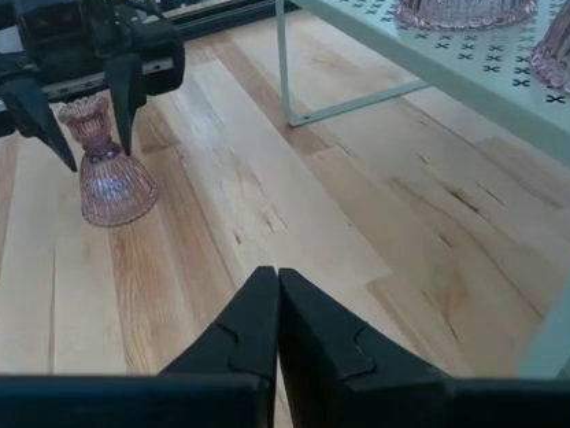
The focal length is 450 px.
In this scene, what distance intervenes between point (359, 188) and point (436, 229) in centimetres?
6.8

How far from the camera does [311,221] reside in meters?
0.334

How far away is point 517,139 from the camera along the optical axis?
1.268 feet

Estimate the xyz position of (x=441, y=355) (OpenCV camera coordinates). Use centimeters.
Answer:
(8.2, 7.5, 24.7)

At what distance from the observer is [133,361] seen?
25.7cm

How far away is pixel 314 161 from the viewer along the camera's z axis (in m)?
0.392

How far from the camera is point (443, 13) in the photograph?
0.230m

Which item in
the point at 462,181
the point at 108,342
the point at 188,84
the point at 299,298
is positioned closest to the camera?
the point at 299,298

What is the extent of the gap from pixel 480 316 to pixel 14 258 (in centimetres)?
33.2

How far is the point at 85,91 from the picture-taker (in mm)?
339

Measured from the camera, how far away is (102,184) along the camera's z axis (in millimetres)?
350

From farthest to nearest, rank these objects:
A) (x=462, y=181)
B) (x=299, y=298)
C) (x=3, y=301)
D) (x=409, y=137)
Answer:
(x=409, y=137) → (x=462, y=181) → (x=3, y=301) → (x=299, y=298)

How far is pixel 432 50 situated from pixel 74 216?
0.991 feet

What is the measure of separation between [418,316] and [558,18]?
16.1cm

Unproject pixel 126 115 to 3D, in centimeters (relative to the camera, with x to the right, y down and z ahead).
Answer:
(-11.9, -7.4, 32.5)

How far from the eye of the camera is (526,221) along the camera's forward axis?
31.6cm

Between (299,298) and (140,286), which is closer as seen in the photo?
(299,298)

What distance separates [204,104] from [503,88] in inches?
14.40

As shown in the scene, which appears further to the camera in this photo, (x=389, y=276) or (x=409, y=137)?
(x=409, y=137)

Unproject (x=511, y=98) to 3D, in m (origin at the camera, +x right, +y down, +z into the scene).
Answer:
(0.085, -0.044, 0.177)

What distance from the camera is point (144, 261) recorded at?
31.8 centimetres

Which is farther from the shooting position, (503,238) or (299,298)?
(503,238)
